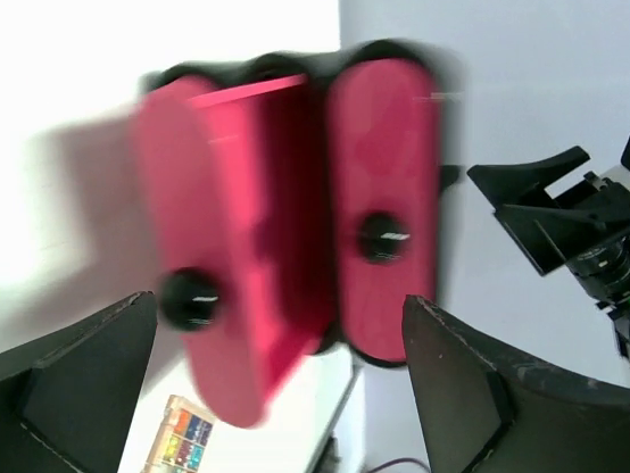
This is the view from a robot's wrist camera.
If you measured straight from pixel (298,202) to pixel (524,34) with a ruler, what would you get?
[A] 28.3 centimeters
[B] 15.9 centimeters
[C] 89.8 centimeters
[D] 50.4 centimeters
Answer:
[D] 50.4 centimeters
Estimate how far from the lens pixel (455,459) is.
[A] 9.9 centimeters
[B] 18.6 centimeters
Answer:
[A] 9.9 centimeters
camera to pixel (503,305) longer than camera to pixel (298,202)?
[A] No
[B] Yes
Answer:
[B] Yes
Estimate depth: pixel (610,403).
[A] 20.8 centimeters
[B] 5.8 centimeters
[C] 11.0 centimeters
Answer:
[B] 5.8 centimeters
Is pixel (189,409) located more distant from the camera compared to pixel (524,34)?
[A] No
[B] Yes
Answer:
[A] No
